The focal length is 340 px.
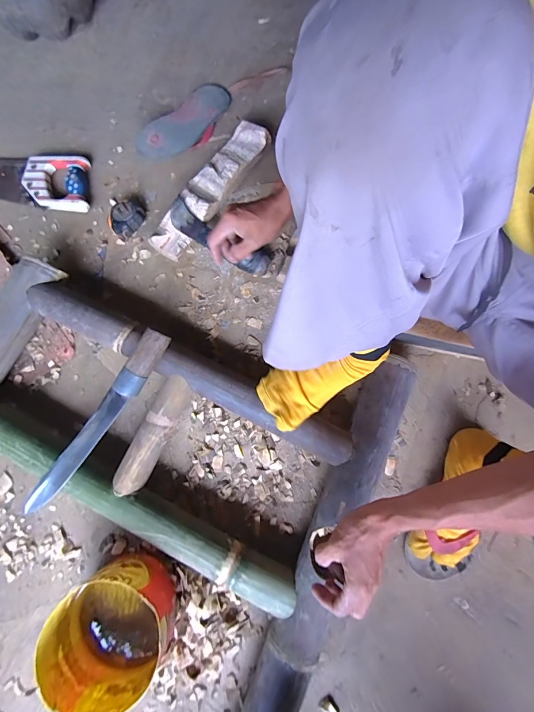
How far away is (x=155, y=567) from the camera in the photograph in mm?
541

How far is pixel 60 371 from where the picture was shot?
2.010 feet

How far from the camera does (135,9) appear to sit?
700 mm

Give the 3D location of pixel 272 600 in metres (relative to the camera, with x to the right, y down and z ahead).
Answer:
(0.008, 0.323, 0.493)

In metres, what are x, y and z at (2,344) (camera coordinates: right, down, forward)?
(-0.423, -0.024, 0.556)

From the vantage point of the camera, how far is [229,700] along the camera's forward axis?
1.730ft

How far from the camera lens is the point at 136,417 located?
0.600 meters

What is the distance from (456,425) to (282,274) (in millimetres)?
394

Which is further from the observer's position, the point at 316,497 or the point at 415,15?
the point at 316,497

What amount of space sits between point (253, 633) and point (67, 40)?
1183mm

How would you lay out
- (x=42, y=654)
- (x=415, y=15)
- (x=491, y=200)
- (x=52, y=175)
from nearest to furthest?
(x=415, y=15)
(x=491, y=200)
(x=42, y=654)
(x=52, y=175)

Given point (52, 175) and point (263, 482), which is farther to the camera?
point (52, 175)

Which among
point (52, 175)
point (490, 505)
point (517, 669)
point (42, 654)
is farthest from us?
point (52, 175)

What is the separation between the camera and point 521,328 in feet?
1.138

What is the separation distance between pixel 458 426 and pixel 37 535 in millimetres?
703

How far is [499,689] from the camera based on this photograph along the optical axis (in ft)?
1.730

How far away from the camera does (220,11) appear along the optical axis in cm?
67.7

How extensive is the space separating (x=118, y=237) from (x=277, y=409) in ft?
1.490

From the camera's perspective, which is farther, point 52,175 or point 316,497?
point 52,175

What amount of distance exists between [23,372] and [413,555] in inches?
27.85

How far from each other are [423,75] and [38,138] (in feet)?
2.822

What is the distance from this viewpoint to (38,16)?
64.1cm

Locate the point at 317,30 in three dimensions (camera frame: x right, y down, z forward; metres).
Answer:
(0.019, -0.126, 0.118)
